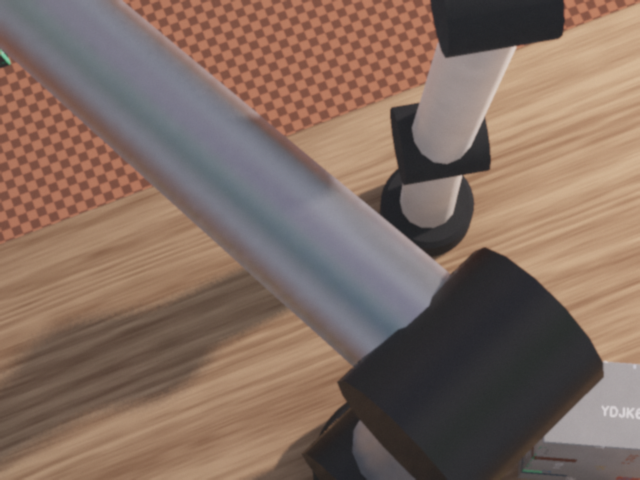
**Distance, point x=425, y=203 to point x=357, y=424 (m)?**
0.20 m

**Is point x=66, y=149 or is point x=357, y=424 the farther one from the camera?**
Point x=66, y=149

**Taking 3 m as the threshold, is point x=425, y=203 beyond it from the camera? (yes/no)**
No

